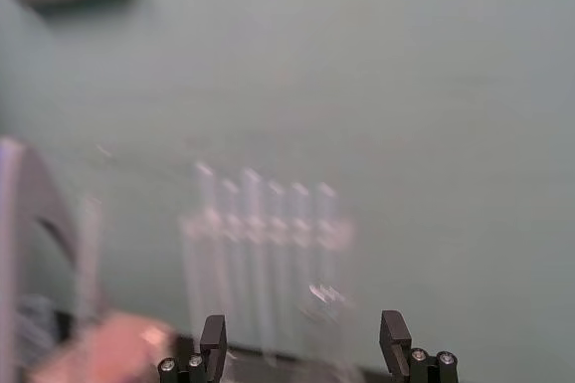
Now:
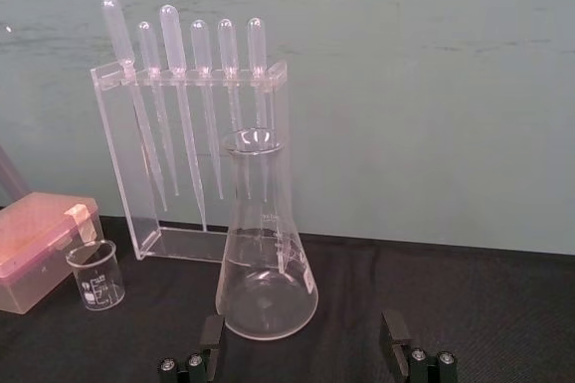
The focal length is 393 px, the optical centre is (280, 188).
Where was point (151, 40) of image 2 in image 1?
[236, 199]
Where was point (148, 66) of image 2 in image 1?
[231, 220]
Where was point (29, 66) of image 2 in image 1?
[116, 180]
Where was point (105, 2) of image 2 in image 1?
[201, 167]
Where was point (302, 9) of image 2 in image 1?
[362, 148]
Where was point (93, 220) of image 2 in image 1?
[164, 346]
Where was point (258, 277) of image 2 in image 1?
out of view
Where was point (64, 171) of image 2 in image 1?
[131, 273]
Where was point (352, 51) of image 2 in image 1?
[408, 185]
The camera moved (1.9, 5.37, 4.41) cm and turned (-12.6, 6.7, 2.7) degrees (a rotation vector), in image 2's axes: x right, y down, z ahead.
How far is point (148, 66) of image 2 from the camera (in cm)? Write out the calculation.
In image 1: (231, 220)
Lens distortion: small
Corrected for the turn = (231, 220) rotated by (12.6, -6.7, -2.7) degrees = (182, 136)
Parallax in y = 136 - 66 = 70 px
Pixels from centre = 136 - 188 = -52 px
Depth = (focal length * move down - pixels from centre * move ahead) / parallax = (393 * 5.37 - (-52) * 4.41) / 70 = (2110.41 - (-229.32)) / 70 = 2339.73 / 70 = 33.4 cm
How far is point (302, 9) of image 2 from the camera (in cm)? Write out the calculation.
In image 1: (362, 148)
Lens distortion: small
Corrected for the turn = (362, 148) rotated by (12.6, -6.7, -2.7) degrees = (314, 56)
Parallax in y = 56 - 9 = 47 px
Pixels from centre = 56 - 188 = -132 px
Depth = (focal length * move down - pixels from centre * move ahead) / parallax = (393 * 5.37 - (-132) * 4.41) / 47 = (2110.41 - (-582.12)) / 47 = 2692.53 / 47 = 57.3 cm
